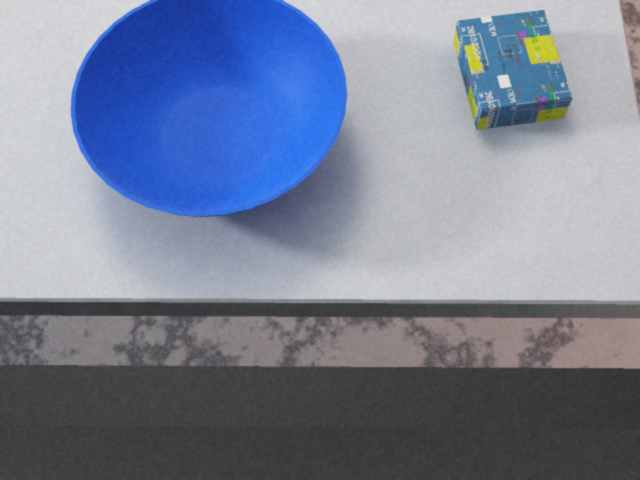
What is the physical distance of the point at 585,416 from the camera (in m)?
0.28

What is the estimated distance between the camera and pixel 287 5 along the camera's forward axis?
63.7cm

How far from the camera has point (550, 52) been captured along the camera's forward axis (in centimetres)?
64.9

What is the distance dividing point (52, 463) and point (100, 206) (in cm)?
31.6

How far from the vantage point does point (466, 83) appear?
661 millimetres

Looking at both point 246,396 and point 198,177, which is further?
point 198,177

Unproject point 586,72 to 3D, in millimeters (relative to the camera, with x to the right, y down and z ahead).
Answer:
(200, -125, 673)

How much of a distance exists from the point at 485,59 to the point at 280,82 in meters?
0.15

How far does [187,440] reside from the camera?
30.1 cm

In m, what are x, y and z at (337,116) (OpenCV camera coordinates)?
(0.012, -0.083, 0.602)

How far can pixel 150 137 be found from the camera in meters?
0.65

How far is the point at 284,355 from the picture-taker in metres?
1.21

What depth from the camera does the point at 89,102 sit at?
61.9 cm

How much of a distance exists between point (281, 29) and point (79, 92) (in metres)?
0.15

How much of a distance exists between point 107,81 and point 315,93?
5.79 inches

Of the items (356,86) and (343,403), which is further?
(356,86)

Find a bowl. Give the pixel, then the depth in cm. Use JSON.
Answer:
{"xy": [208, 104], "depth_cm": 66.0}

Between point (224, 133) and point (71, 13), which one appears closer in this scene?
point (224, 133)
